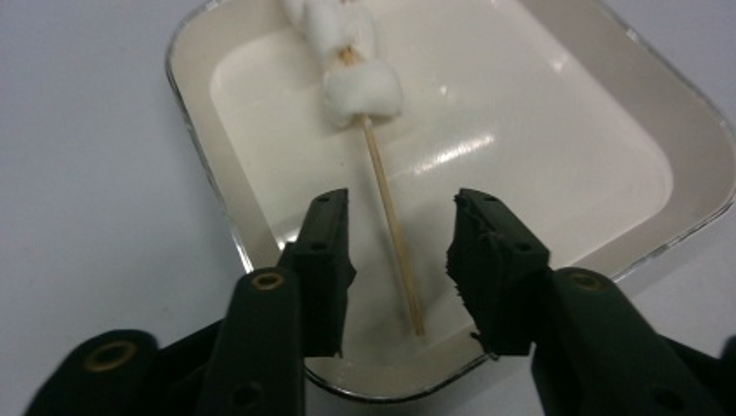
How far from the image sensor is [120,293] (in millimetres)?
118

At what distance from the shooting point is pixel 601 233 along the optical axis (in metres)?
0.12

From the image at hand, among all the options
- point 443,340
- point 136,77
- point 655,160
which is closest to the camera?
point 443,340

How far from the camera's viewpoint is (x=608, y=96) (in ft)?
0.46

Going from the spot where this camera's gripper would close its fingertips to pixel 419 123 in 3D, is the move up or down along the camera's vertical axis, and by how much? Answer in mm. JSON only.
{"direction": "up", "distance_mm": 39}

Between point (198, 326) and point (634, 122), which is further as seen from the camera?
point (634, 122)

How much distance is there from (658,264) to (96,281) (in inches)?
7.10

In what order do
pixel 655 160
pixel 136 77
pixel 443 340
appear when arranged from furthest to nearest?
pixel 136 77, pixel 655 160, pixel 443 340

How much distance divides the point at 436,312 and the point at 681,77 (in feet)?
0.37

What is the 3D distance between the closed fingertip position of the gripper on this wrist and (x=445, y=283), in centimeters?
2.1

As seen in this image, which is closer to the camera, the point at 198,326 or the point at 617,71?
the point at 198,326

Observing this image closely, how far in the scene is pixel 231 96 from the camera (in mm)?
145

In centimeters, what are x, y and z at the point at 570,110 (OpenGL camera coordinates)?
(7.6, 3.7, -14.0)

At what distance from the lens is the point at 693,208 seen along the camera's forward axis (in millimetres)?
116

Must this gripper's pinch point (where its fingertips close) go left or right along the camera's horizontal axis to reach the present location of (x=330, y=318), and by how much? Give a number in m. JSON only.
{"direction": "left", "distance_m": 0.017}

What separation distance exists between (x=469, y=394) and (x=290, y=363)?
0.07 m

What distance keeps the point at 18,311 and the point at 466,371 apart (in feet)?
0.45

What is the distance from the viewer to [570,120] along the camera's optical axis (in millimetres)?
139

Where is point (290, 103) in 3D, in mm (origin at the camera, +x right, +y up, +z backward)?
(-29, 40, -143)

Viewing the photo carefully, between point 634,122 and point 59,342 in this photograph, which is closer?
point 59,342

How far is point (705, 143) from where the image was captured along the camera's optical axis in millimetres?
120

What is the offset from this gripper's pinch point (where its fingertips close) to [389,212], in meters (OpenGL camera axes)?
(-0.003, 0.006, -0.009)

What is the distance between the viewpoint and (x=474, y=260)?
0.08 metres

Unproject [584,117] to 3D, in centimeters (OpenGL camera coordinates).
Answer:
(8.0, 3.4, -13.9)

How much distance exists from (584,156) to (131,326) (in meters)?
0.16

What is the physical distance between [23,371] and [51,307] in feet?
0.06

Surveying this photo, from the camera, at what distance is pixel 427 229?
123 mm
